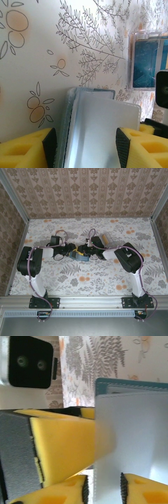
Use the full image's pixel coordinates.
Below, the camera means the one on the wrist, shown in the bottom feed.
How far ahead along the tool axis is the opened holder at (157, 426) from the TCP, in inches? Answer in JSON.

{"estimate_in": 0.7}

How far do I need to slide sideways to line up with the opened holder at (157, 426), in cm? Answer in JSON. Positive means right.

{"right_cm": 3.1}

